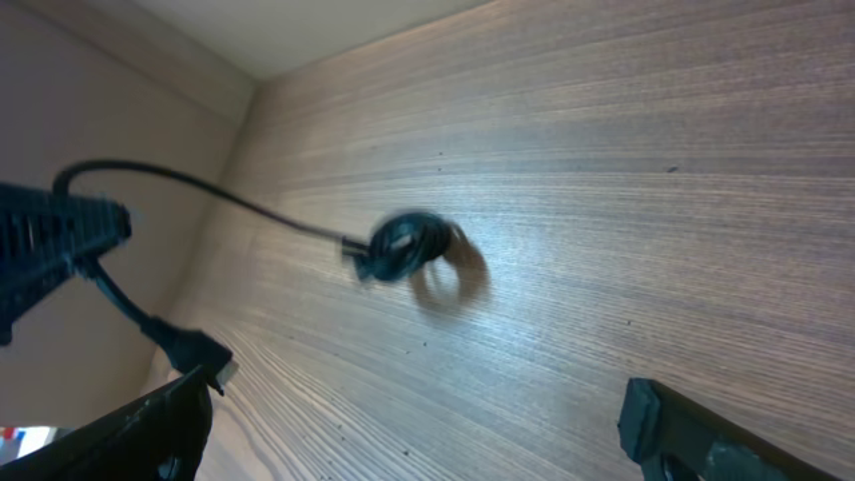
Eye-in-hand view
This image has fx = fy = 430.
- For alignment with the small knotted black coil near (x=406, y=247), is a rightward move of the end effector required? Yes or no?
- no
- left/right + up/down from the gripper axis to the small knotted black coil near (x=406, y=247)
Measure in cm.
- 1.8 cm left / 10.7 cm down
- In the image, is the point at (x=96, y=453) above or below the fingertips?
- below
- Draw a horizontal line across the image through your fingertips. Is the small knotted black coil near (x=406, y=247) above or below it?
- above
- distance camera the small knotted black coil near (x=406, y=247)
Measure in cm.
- 41.2 cm
